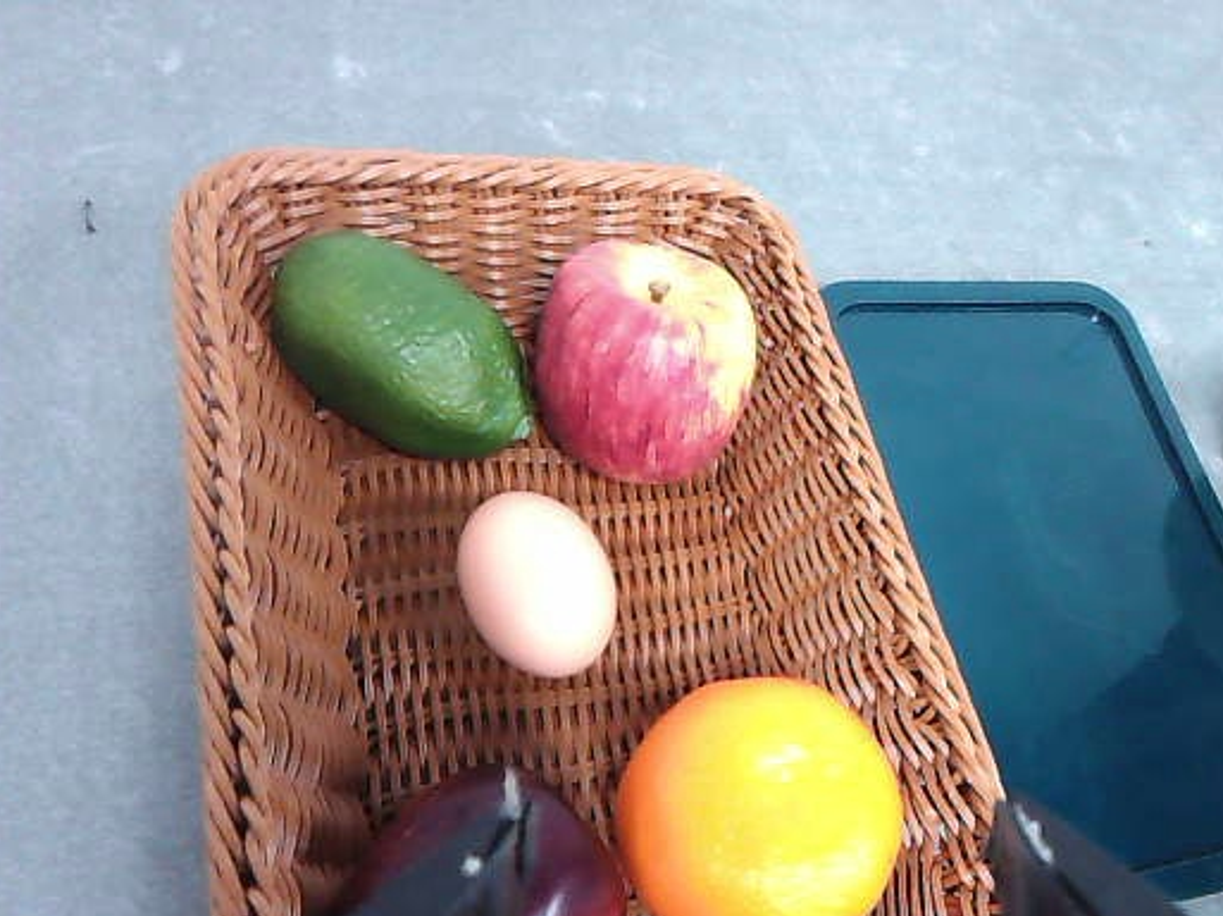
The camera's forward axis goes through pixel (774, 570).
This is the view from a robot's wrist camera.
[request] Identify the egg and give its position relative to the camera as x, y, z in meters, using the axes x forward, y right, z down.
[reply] (0.311, -0.069, 0.000)
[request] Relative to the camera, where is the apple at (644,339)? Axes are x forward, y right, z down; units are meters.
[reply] (0.323, -0.039, -0.069)
